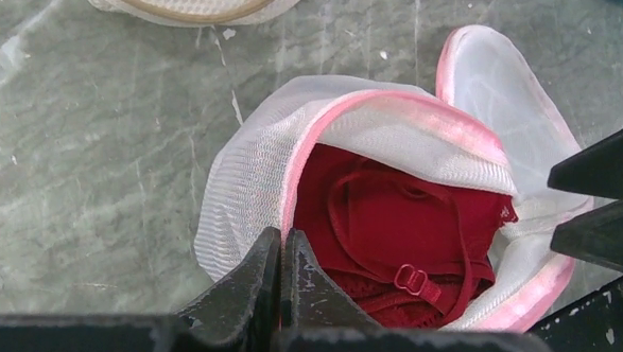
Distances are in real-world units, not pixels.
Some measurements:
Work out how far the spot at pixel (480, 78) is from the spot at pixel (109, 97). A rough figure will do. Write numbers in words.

twenty-six centimetres

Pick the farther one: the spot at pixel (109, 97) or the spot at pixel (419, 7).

the spot at pixel (419, 7)

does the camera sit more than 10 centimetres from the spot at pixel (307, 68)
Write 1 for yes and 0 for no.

1

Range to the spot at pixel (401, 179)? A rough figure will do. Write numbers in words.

twenty-two centimetres

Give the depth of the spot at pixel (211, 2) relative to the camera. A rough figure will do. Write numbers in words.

twenty-five centimetres

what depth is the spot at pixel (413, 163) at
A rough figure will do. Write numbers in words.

twenty-one centimetres

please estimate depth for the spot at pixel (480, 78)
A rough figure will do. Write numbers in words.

thirty-six centimetres

